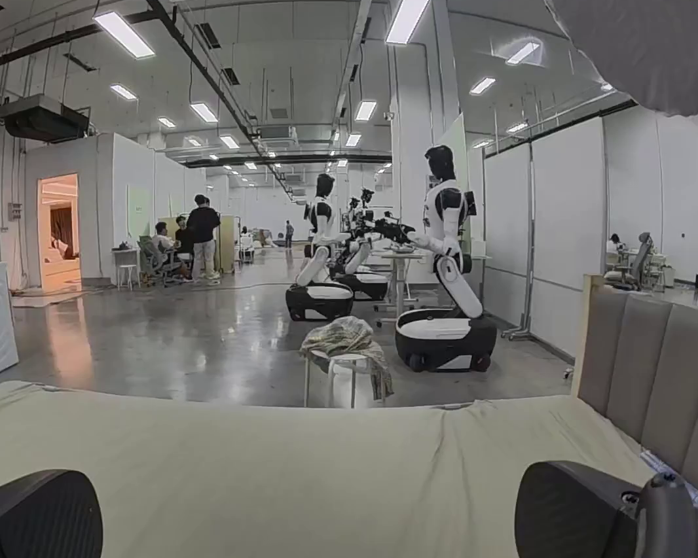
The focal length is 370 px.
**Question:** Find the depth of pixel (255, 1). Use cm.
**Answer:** Approx. 554.6 cm.

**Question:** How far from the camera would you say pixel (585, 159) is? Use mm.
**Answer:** Approx. 2340 mm.

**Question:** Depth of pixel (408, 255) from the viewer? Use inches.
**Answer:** Approx. 148.9 in.

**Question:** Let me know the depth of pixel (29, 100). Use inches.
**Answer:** Approx. 171.5 in.

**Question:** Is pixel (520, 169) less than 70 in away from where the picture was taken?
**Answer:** Nope.

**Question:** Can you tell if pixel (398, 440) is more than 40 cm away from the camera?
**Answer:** Yep.

